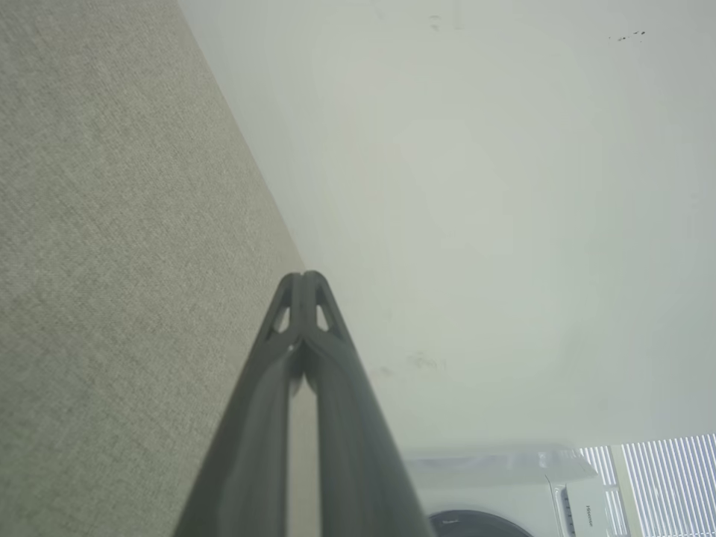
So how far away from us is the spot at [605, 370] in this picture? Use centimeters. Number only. 94.6
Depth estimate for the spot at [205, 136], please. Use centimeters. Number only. 27.2
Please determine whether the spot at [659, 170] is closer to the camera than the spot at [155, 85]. nope
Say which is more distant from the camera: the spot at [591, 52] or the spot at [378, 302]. spot at [378, 302]
